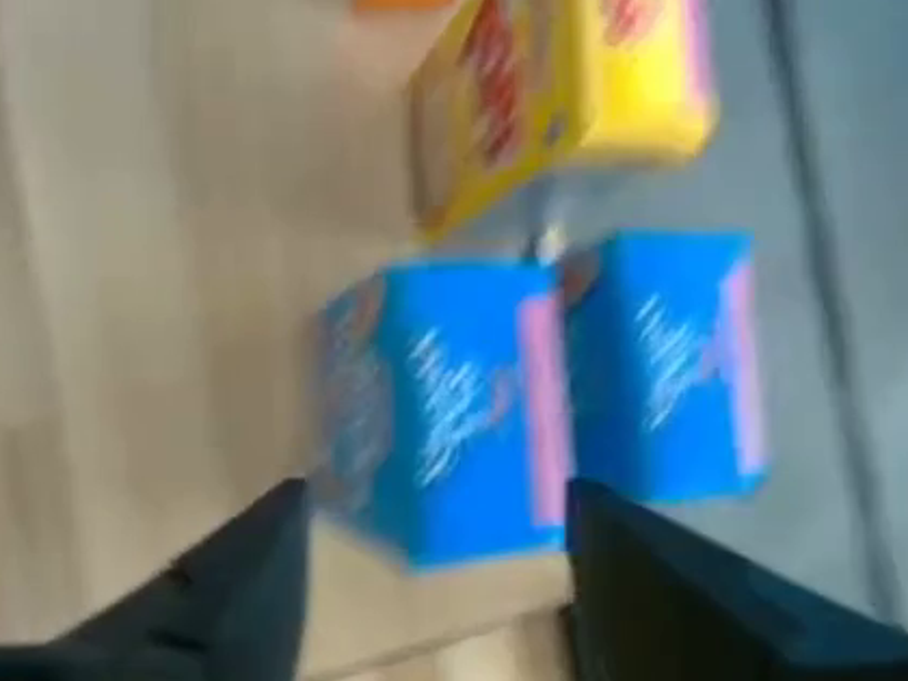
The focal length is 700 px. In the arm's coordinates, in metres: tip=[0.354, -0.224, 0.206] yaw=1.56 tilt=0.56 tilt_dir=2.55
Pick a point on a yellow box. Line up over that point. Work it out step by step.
Yellow box: at (558, 81)
Spot straight below the gripper: (254, 475)
Gap right in the picture: about 0.055 m
Gap up in the picture: about 0.109 m
Picture right, in the arm's axes = (cos(yaw), sin(yaw)) = (cos(1.56), sin(1.56)) = (0.011, 1.000)
Picture up, in the arm's axes = (-sin(yaw), cos(yaw)) = (-1.000, 0.011)
Move = gap right * picture right + gap up * picture up = 0.055 * (0.011, 1.000) + 0.109 * (-1.000, 0.011) = (-0.108, 0.056) m
Goal = tip + move = (0.354, -0.224) + (-0.108, 0.056) = (0.246, -0.168) m
Distance to move = sqrt((-0.108)^2 + 0.056^2) = 0.122 m
Lined up already (within 0.02 m)? 0.122 >= 0.02, so no
